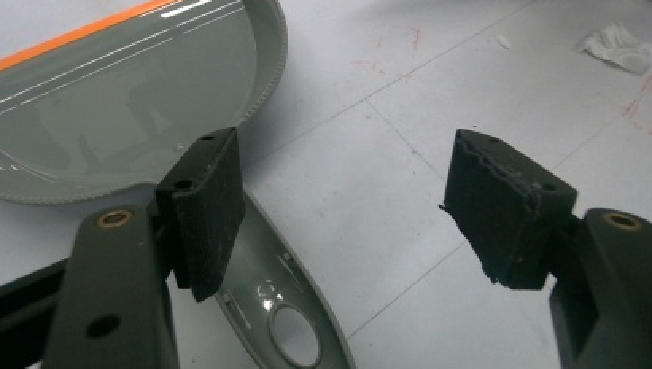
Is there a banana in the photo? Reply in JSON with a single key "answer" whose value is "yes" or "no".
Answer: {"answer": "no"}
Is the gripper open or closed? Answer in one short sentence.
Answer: The gripper is open.
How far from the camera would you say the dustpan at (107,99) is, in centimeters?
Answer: 19.3
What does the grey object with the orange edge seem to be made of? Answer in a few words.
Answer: Smooth, shiny plastic
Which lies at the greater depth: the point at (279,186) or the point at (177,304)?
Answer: point at (279,186)
